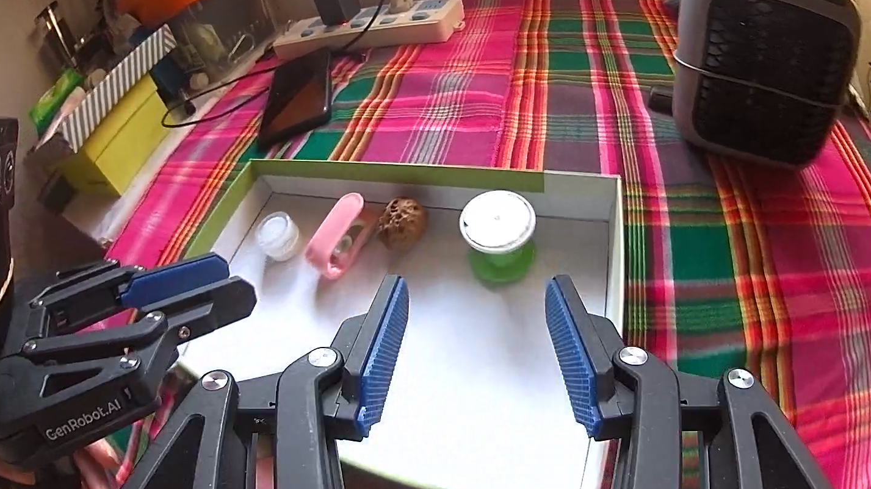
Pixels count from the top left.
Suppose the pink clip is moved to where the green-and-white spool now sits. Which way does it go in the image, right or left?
right
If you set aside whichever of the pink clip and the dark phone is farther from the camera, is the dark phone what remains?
no
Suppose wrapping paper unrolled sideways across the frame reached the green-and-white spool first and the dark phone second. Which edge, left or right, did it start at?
right
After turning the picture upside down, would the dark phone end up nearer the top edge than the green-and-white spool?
no
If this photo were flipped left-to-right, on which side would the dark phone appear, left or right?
right
